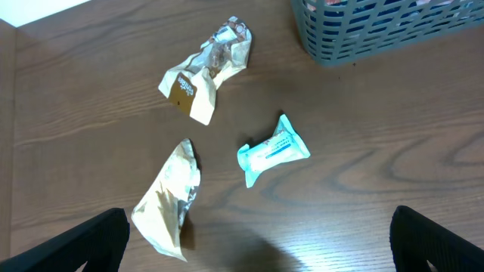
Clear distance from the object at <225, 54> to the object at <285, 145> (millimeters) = 96
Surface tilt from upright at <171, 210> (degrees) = 18
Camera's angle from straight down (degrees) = 16
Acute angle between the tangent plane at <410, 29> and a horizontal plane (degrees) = 82
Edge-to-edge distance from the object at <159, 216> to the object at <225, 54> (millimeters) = 41
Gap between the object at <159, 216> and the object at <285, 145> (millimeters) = 83
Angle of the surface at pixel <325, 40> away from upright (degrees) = 9
